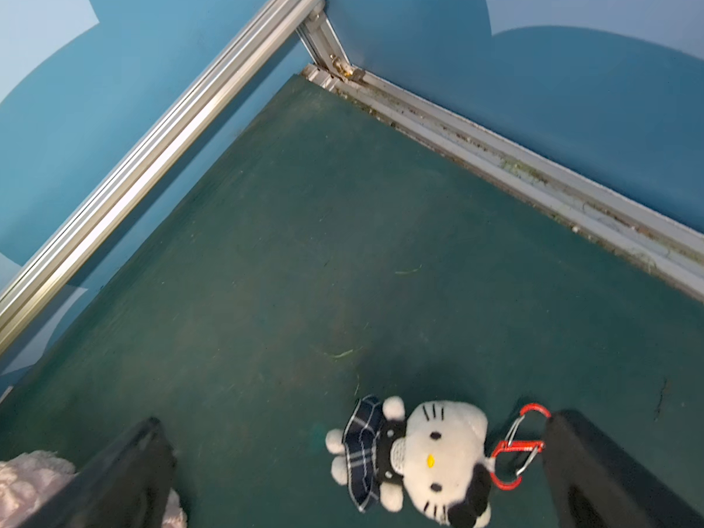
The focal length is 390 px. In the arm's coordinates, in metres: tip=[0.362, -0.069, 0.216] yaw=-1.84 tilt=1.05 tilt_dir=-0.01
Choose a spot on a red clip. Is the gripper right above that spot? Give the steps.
Red clip: at (518, 444)
Going straight down, the gripper lands at: (476, 460)
Error right in the image ~ 0.024 m
Error up in the image ~ 0.009 m
Image right, in the arm's axes = (cos(yaw), sin(yaw)) = (cos(-1.84), sin(-1.84)) = (-0.266, -0.964)
Image up, in the arm's axes = (-sin(yaw), cos(yaw)) = (0.964, -0.266)
Move = error right * image right + error up * image up = 0.024 * (-0.266, -0.964) + 0.009 * (0.964, -0.266) = (0.002, -0.026) m
New position = tip + move = (0.362, -0.069) + (0.002, -0.026) = (0.364, -0.095) m
Distance to move = sqrt(0.002**2 + (-0.026)**2) = 0.026 m
Lined up (within 0.02 m)? 0.026 >= 0.02, so no
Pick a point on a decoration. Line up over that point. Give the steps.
Decoration: at (429, 460)
Going straight down, the gripper lands at: (476, 460)
Error right in the image ~ -0.027 m
Error up in the image ~ 0.000 m
Image right, in the arm's axes = (cos(yaw), sin(yaw)) = (cos(-1.84), sin(-1.84)) = (-0.266, -0.964)
Image up, in the arm's axes = (-sin(yaw), cos(yaw)) = (0.964, -0.266)
Move = error right * image right + error up * image up = -0.027 * (-0.266, -0.964) + 0.000 * (0.964, -0.266) = (0.007, 0.026) m
New position = tip + move = (0.362, -0.069) + (0.007, 0.026) = (0.369, -0.043) m
Distance to move = sqrt(0.007**2 + 0.026**2) = 0.027 m
Lined up to begin with (within 0.02 m)? 0.027 >= 0.02, so no
